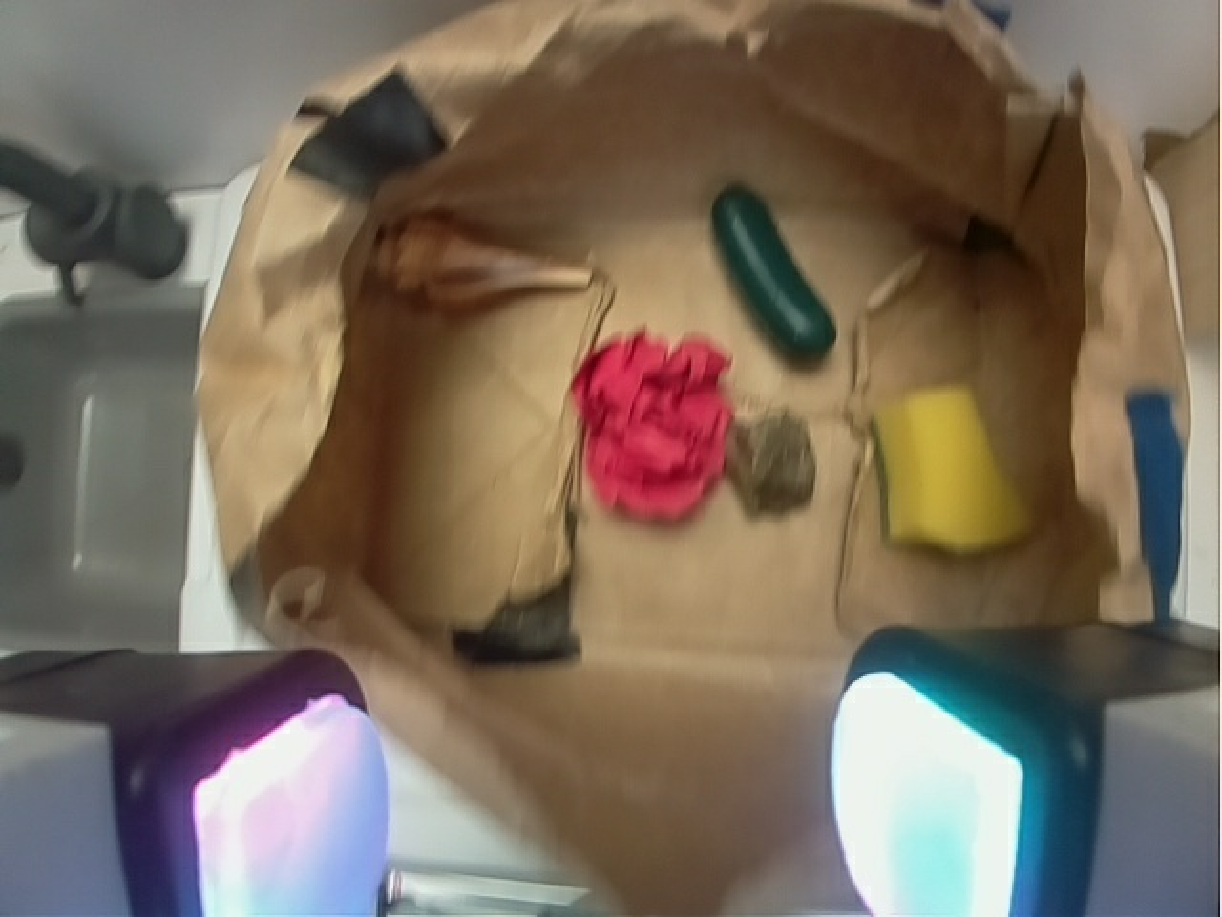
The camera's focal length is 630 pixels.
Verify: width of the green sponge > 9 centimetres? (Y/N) N
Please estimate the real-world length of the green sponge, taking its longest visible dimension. 5.5 centimetres
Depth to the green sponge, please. 20.7 centimetres
